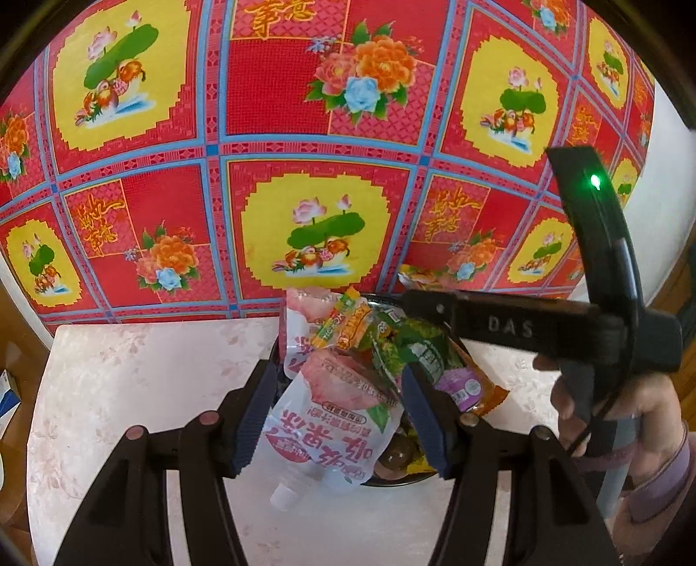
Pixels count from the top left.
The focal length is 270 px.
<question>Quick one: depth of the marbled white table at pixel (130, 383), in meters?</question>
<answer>0.168 meters</answer>
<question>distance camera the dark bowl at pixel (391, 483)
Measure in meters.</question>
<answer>0.136 meters</answer>
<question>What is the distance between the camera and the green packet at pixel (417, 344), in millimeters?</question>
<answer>162 millimeters</answer>
